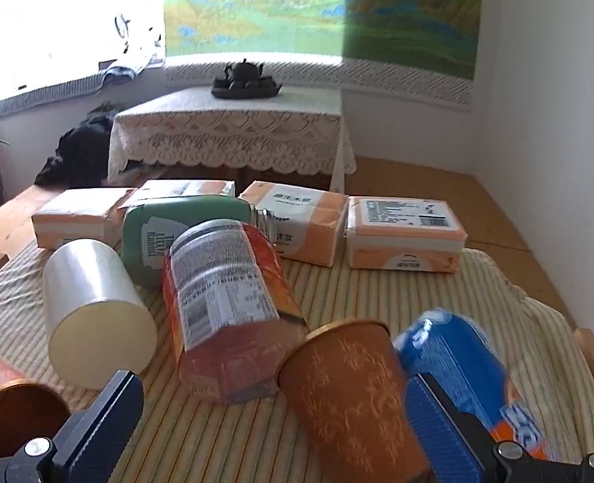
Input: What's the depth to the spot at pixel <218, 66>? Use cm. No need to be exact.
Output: 149 centimetres
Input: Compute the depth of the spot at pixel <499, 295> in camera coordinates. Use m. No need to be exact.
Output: 0.31 metres
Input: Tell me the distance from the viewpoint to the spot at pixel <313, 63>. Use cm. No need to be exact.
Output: 147 centimetres
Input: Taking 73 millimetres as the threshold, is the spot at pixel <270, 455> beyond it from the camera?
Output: yes
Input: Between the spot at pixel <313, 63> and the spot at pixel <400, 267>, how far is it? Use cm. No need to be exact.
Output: 141 centimetres
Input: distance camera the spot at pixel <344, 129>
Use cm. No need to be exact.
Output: 95 centimetres
